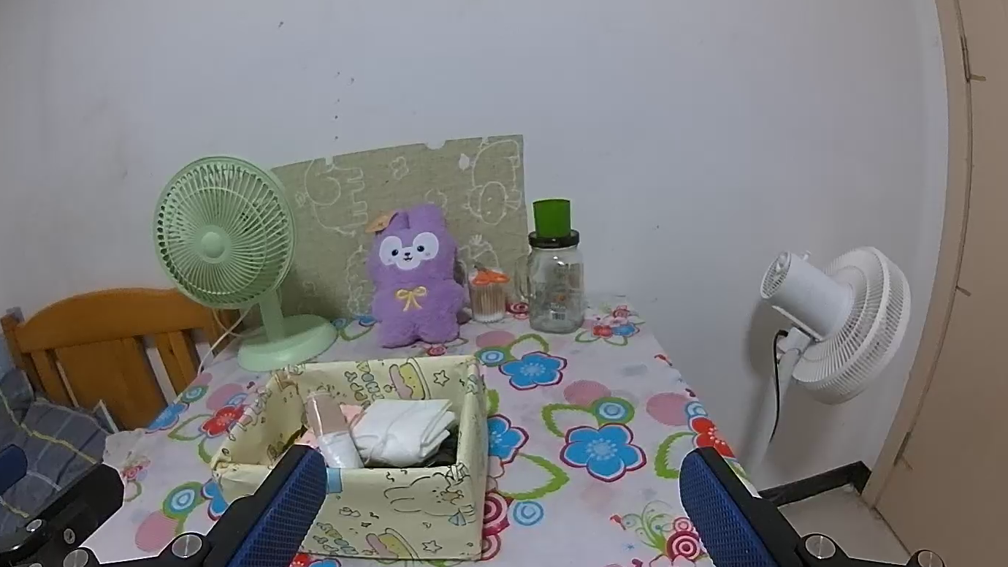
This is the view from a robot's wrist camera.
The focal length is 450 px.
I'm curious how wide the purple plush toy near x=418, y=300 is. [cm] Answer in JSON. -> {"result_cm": 12.4}
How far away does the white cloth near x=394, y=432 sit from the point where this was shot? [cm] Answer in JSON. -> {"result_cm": 32.4}
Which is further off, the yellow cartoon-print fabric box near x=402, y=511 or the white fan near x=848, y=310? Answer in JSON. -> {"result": "white fan"}
